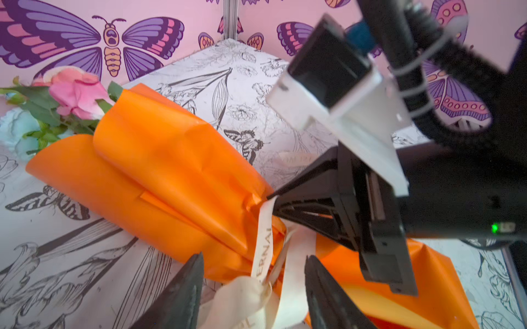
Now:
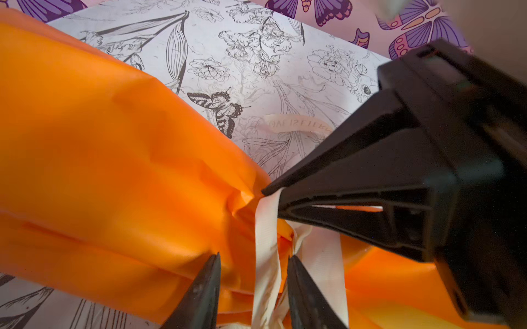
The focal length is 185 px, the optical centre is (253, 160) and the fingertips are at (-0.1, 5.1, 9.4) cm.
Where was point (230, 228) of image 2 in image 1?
[245, 218]
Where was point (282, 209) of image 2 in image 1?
[277, 209]
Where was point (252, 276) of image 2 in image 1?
[254, 247]
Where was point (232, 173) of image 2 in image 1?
[249, 184]
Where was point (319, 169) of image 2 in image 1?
[297, 186]
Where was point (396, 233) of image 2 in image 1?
[338, 229]
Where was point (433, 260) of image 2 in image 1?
[357, 247]
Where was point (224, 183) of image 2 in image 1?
[243, 188]
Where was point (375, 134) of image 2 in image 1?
[322, 170]
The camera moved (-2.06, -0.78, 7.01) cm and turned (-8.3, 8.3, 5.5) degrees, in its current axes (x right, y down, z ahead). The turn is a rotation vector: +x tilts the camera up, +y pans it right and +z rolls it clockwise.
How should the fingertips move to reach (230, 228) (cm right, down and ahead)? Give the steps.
In image 1: (245, 218)
Lens distortion: small
With the camera's turn undone = (245, 218) rotated by (8.3, -8.3, -5.5) degrees = (223, 192)
Shift in y = 192 − 228 = -36 px
Pixels from centre = 192 − 160 = 32 px
Depth = (focal length × move down − pixels from centre × move ahead) / shift = (185 × (-0.78) − 32 × 7.01) / (-36) = (-144.3 − 224.32) / (-36) = -368.62 / (-36) = 10.2 cm
Right of the camera ≈ -1.2 cm
Down from the camera ≈ 3.5 cm
Offset = (right, down, depth) − fingertips = (-1.2, 3.5, 10.2) − (-0.1, 5.1, 9.4) = (-1.1, -1.6, 0.8) cm
Would the fingertips close on that exact spot? maybe
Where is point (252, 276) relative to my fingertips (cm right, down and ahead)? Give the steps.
In image 1: (254, 247)
Lens distortion: small
With the camera's turn undone = (254, 247) rotated by (8.3, -8.3, -5.5) degrees = (234, 217)
Shift in y = 217 − 276 = -59 px
Pixels from centre = 217 − 160 = 57 px
Depth = (focal length × move down − pixels from centre × move ahead) / shift = (185 × (-0.78) − 57 × 7.01) / (-59) = (-144.3 − 399.57) / (-59) = -543.87 / (-59) = 9.2 cm
Right of the camera ≈ 0.0 cm
Down from the camera ≈ 5.4 cm
Offset = (right, down, depth) − fingertips = (0.0, 5.4, 9.2) − (-0.1, 5.1, 9.4) = (0.1, 0.3, -0.2) cm
Would the fingertips close on that exact spot? yes
